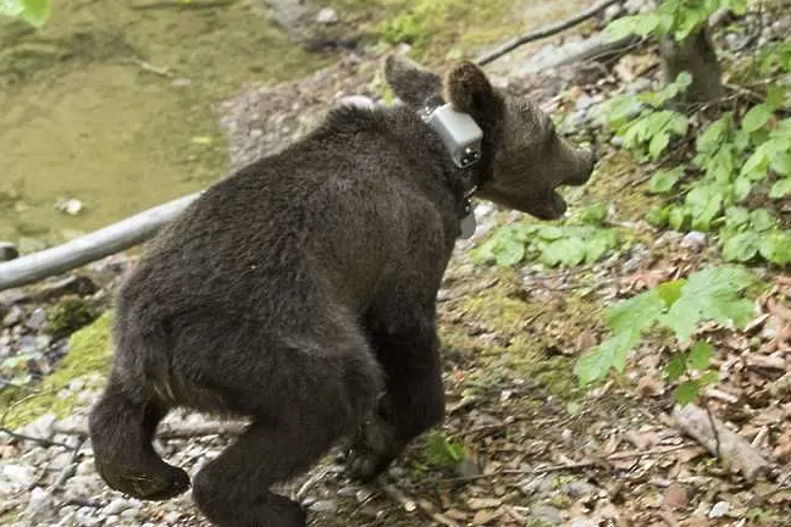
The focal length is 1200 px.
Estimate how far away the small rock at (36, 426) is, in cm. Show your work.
Opposite edges: (21, 428), (54, 428)
Physical size ≈ 16.8 cm
Size in pixels = 54 - 21 = 33 px
Distance from the camera = focal length * physical size / size in pixels = 1200 * 16.8 / 33 = 610.9 cm
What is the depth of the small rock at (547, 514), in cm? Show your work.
Opposite edges: (530, 510), (563, 518)
Physical size ≈ 13.5 cm
Size in pixels = sqrt((563 - 530)^2 + (518 - 510)^2) = 34 px
Distance from the camera = focal length * physical size / size in pixels = 1200 * 13.5 / 34 = 476.5 cm
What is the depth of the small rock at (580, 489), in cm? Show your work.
Opposite edges: (564, 490), (595, 488)
Physical size ≈ 12.8 cm
Size in pixels = sqrt((595 - 564)^2 + (490 - 488)^2) = 31 px
Distance from the camera = focal length * physical size / size in pixels = 1200 * 12.8 / 31 = 495.5 cm
